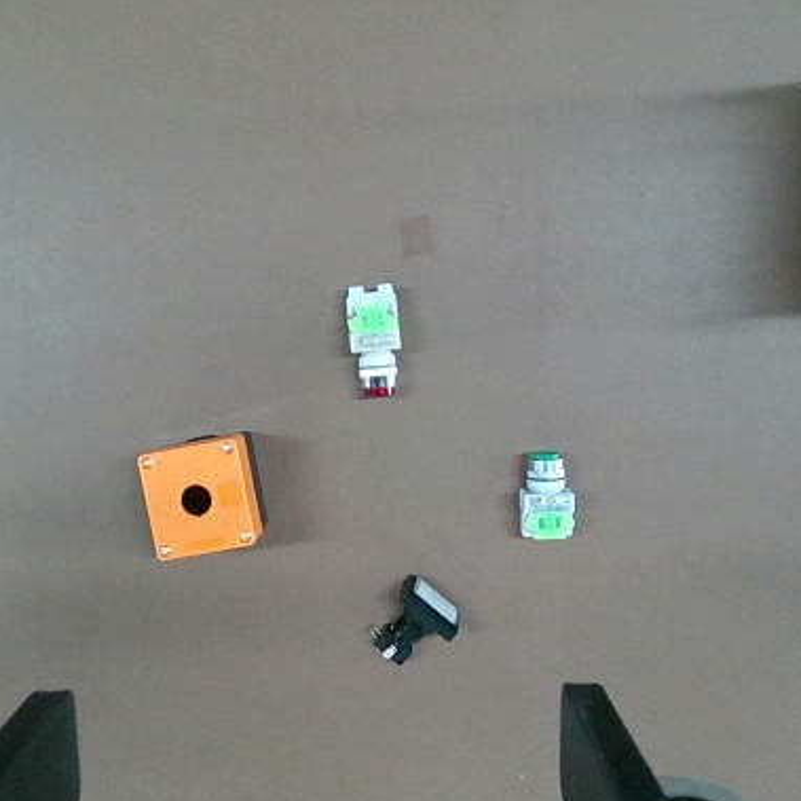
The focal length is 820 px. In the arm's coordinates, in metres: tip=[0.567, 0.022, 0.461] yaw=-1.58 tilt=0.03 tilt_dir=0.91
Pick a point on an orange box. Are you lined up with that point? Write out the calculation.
Orange box: at (203, 487)
Going straight down, the gripper lands at: (379, 434)
Gap right in the picture ≈ -0.124 m
Gap up in the picture ≈ -0.028 m
Picture right, in the arm's axes = (cos(yaw), sin(yaw)) = (cos(-1.58), sin(-1.58)) = (-0.009, -1.000)
Picture up, in the arm's axes = (-sin(yaw), cos(yaw)) = (1.000, -0.009)
Move = gap right * picture right + gap up * picture up = -0.124 * (-0.009, -1.000) + (-0.028) * (1.000, -0.009) = (-0.027, 0.124) m
Goal = tip + move = (0.567, 0.022) + (-0.027, 0.124) = (0.540, 0.146) m
Length of the move = sqrt((-0.027)^2 + 0.124^2) = 0.127 m
Lined up (within 0.02 m)? 0.127 >= 0.02, so no
